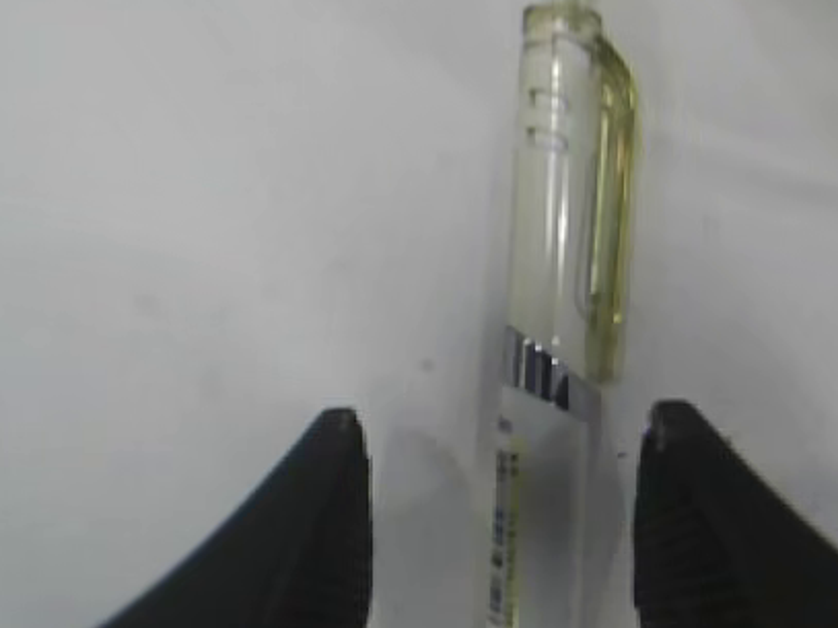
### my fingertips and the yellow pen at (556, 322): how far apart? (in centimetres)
About 1.6 centimetres from the yellow pen at (556, 322).

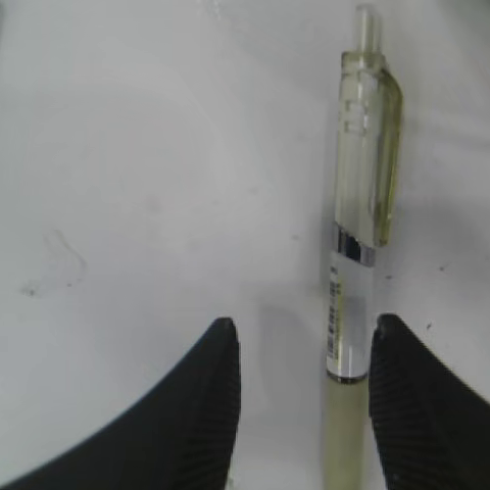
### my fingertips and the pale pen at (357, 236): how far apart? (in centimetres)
About 2.8 centimetres from the pale pen at (357, 236).

